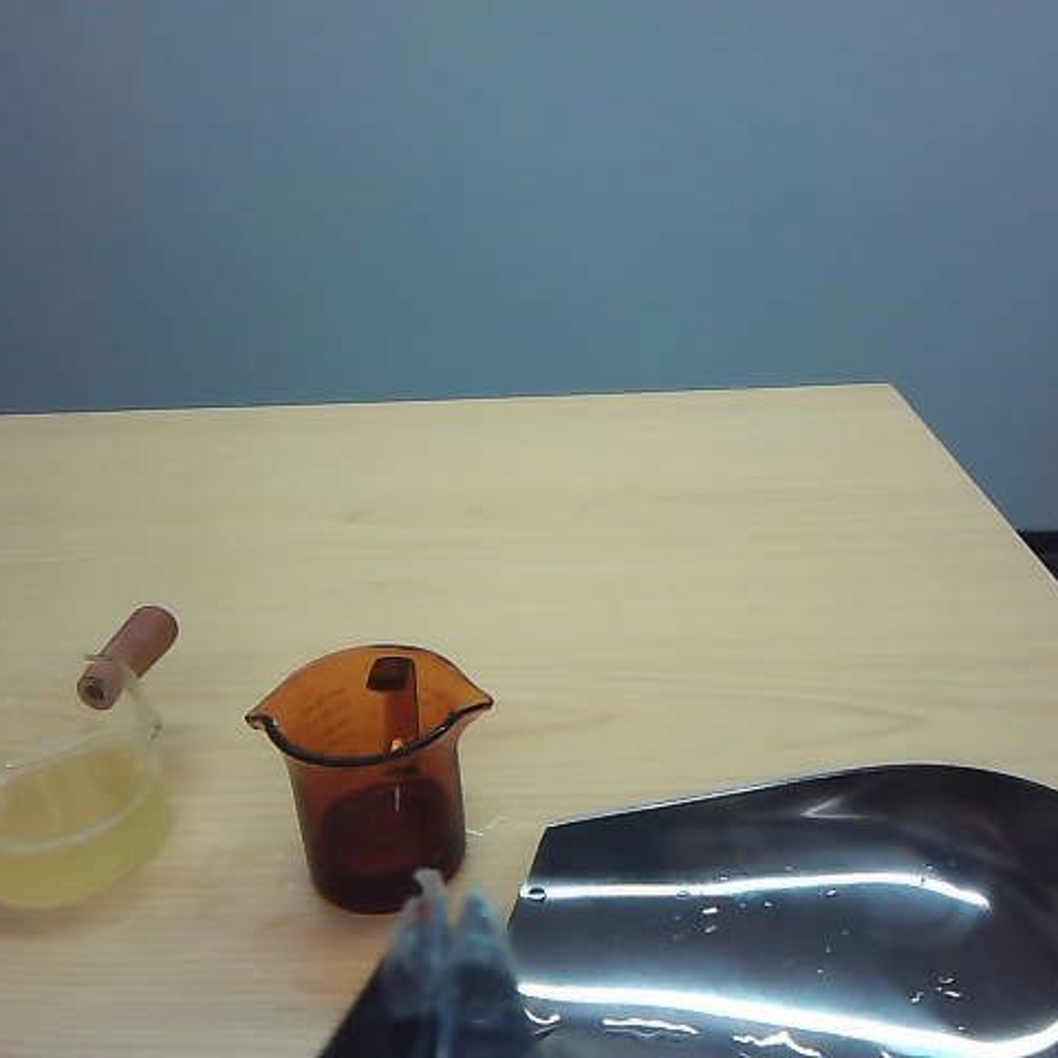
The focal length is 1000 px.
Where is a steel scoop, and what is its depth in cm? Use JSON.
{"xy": [867, 913], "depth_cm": 28.3}
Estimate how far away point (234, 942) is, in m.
0.299
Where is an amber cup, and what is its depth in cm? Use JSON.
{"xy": [375, 772], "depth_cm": 27.8}
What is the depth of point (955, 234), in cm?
172.9
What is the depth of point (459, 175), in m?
1.630
